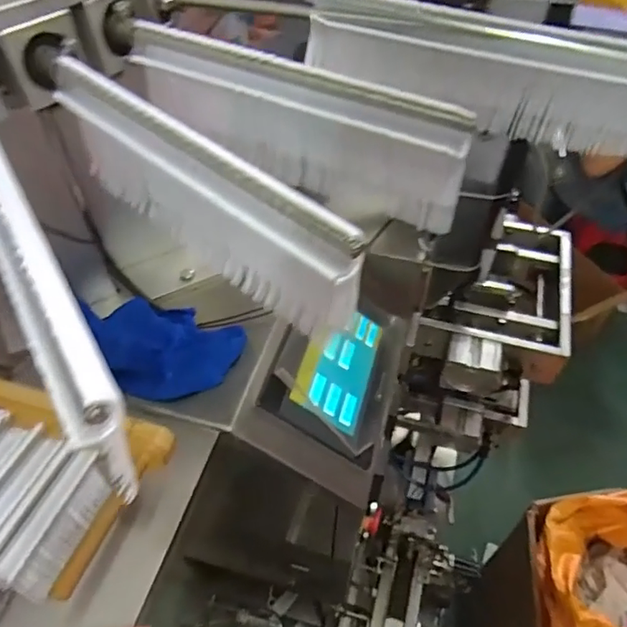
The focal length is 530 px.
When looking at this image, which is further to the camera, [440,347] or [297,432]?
[440,347]

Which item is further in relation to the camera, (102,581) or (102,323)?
(102,323)

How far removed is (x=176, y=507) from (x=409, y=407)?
0.635 meters

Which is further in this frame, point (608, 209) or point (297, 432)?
point (608, 209)

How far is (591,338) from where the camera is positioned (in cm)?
155.9

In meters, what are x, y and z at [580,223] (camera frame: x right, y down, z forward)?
(0.877, -0.295, 1.749)

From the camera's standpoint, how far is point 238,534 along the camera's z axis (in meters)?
1.167

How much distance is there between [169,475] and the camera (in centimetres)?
46.8

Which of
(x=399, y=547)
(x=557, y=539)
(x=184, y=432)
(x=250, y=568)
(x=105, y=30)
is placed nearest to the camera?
(x=105, y=30)

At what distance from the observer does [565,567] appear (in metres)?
0.721

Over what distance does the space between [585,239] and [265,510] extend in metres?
1.347

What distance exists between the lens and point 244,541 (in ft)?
3.835

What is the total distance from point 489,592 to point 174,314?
3.236 ft

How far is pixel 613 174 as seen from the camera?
1.574 metres

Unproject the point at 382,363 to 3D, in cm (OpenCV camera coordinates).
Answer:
(8.2, 6.0, 63.6)

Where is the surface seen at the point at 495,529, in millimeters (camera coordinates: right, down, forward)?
(513, 610, 1505)

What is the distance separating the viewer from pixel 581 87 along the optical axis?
344mm

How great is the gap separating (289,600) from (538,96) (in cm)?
116.5

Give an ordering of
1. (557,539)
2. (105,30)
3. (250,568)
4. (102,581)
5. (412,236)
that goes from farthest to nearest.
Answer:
(250,568) > (557,539) > (412,236) > (102,581) > (105,30)

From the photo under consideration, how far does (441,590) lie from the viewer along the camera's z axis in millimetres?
1076

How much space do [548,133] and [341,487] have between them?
0.378 meters

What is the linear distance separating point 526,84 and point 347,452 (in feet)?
1.229

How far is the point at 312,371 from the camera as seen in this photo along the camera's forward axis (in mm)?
568
